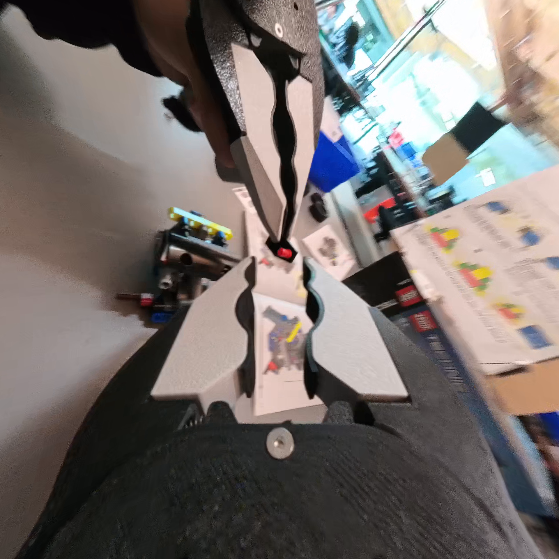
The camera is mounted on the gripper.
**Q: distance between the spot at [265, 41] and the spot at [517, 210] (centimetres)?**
51.0 cm

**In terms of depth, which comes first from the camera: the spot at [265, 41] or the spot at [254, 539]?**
the spot at [254, 539]

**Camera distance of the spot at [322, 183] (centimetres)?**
59.4 cm

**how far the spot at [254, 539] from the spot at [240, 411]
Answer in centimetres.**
18.8 cm

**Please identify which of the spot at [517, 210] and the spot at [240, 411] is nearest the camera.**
the spot at [240, 411]

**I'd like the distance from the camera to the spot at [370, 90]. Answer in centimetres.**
361.0 cm

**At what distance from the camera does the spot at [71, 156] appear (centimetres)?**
21.0 cm

